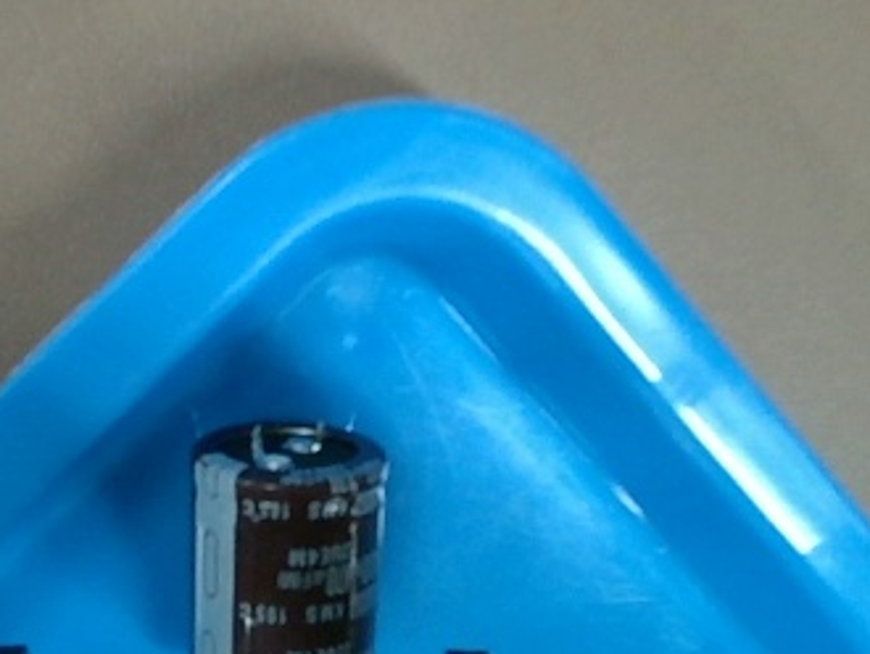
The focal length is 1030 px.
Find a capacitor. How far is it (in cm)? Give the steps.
Position in the image: (286, 489)
Opposite edges: (196, 592), (375, 592)
Apparent size = 375 − 196 = 179 px
True size ≈ 2.7 cm
Distance from the camera = focal length × true size / apparent size = 1030 × 2.7 / 179 = 15.5 cm
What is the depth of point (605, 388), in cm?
15.5
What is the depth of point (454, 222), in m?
0.14
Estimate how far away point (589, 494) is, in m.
0.18
